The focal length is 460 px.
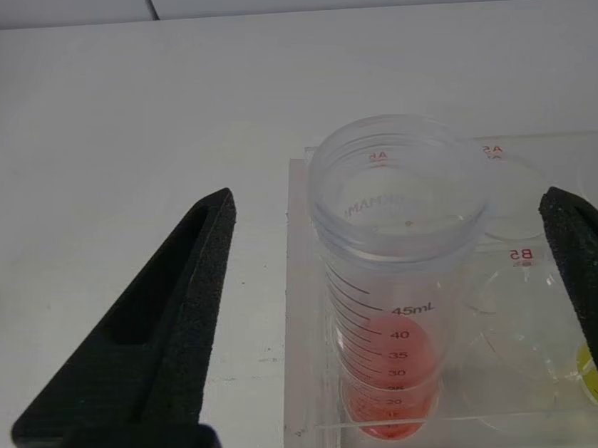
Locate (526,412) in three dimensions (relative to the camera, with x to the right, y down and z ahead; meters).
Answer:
(0.086, 0.071, 0.164)

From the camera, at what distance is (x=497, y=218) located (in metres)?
0.205

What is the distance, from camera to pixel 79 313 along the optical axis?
0.694ft

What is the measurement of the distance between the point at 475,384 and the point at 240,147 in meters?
0.160

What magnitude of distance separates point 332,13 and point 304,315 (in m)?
0.200

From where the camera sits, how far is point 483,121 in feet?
0.769

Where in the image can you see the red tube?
[395,284]

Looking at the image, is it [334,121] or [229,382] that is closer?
[229,382]

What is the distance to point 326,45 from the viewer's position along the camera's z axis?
27.8cm

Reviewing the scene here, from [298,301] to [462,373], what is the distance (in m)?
0.073

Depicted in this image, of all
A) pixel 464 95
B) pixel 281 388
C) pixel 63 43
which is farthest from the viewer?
pixel 63 43

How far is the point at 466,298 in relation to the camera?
0.188 metres

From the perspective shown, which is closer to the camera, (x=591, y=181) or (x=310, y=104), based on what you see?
(x=591, y=181)

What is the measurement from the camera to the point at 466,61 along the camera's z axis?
258 mm

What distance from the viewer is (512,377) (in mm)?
170

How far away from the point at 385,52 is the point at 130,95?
15.1 cm

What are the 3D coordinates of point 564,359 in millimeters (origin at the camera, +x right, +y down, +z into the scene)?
(105, 54, 170)

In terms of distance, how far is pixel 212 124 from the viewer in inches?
10.11
